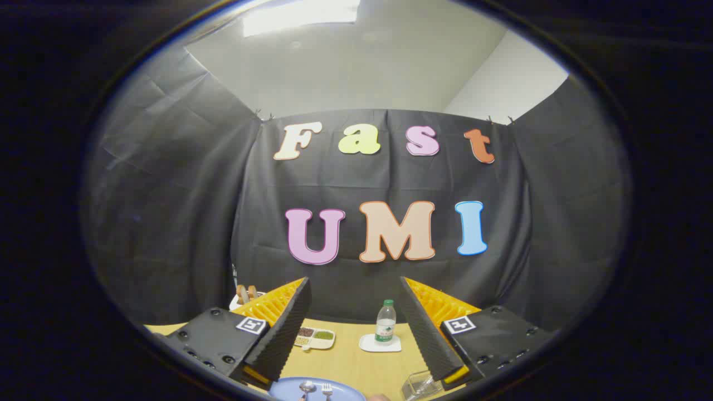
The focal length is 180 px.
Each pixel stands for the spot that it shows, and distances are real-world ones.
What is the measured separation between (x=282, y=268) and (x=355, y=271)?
1.144ft

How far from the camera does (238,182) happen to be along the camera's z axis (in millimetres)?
856

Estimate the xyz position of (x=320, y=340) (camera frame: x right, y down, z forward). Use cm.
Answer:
(-13.9, 52.3, 45.0)

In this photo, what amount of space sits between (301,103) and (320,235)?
2153 mm

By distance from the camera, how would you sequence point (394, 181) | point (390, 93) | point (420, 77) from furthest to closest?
point (390, 93)
point (420, 77)
point (394, 181)

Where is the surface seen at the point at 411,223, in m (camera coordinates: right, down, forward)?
(0.229, 0.079, 0.788)

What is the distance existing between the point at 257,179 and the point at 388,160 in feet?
2.356

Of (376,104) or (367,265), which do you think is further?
(376,104)

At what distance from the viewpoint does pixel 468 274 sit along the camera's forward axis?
701mm

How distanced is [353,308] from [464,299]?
53.3 cm

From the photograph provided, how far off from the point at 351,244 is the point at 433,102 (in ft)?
7.582

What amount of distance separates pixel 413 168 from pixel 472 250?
21.63 inches

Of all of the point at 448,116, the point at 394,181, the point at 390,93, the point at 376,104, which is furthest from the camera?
the point at 376,104

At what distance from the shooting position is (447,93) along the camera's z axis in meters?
1.673

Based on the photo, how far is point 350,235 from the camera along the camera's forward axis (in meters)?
0.791

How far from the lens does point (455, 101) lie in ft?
5.513

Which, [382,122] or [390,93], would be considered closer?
[382,122]

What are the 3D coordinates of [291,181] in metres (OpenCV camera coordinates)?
(-0.351, -0.151, 0.876)

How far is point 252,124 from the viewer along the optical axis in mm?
996

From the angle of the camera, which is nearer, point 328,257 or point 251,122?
point 328,257

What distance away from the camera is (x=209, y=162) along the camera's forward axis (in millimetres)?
677

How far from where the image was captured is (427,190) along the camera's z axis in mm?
825

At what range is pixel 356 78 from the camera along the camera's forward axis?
63.23 inches
